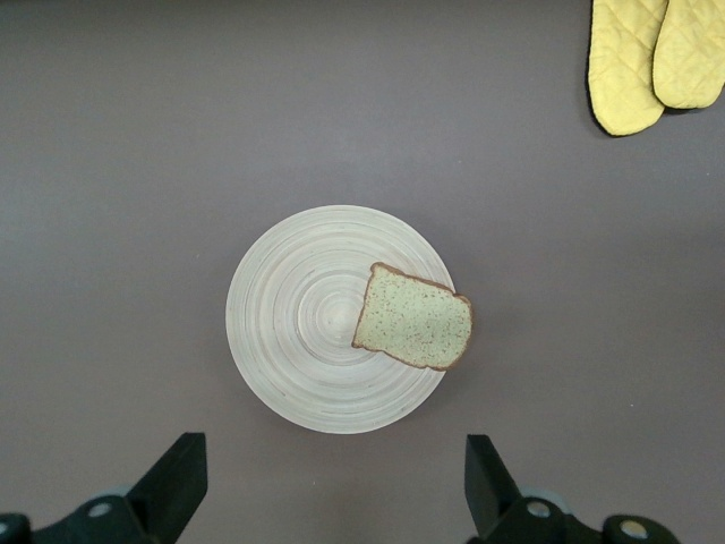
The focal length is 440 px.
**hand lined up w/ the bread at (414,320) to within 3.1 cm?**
no

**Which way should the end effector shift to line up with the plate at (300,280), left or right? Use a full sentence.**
To bring the tool in line with the plate at (300,280), nudge it left.

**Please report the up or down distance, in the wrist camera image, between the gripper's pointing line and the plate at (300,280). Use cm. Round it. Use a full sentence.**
In the gripper's frame, the plate at (300,280) sits relative to its pointing line, up or down, at 2 cm up.

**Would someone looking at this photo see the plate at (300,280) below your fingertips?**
No.

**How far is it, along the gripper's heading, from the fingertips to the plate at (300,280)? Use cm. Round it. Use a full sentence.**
Along the tool axis, the plate at (300,280) sits beyond the tool tip by 42 cm.

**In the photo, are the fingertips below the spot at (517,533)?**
No.

